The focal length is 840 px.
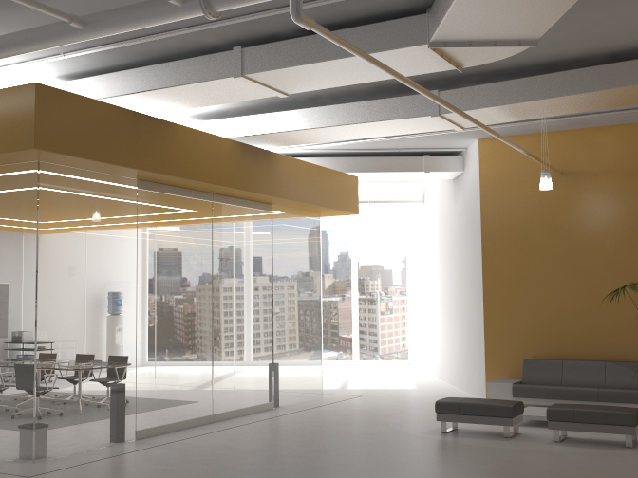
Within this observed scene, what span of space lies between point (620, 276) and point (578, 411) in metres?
4.05

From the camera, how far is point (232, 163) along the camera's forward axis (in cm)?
1173

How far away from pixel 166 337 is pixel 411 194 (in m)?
12.0

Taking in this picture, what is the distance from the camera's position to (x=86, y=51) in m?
9.07

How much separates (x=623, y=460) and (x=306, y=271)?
6618mm

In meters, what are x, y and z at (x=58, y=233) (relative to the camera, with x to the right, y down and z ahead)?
(-2.94, -0.06, 9.33)

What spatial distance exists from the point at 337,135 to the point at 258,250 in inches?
98.0

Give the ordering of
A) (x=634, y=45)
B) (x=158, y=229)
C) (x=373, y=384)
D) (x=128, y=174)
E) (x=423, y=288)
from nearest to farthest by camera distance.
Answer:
1. (x=634, y=45)
2. (x=128, y=174)
3. (x=158, y=229)
4. (x=373, y=384)
5. (x=423, y=288)

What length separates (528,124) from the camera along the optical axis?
13702 millimetres

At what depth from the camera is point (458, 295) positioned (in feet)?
54.5

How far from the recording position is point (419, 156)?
628 inches

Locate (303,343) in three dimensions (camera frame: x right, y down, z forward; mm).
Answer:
(-274, 1790, 14426)

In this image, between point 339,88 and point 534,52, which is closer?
point 534,52

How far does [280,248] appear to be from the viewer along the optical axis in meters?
13.9

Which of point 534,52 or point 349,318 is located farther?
point 349,318

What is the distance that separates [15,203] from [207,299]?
3.50 m

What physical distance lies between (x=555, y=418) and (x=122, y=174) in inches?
237

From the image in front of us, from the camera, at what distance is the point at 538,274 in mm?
14254

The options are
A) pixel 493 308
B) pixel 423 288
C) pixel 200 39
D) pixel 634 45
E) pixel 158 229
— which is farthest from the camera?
pixel 423 288

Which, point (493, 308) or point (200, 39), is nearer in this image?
point (200, 39)

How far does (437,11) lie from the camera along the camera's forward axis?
7.52 m

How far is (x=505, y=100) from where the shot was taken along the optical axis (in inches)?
402

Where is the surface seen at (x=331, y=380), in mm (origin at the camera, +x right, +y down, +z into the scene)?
(265, 3041, 18167)
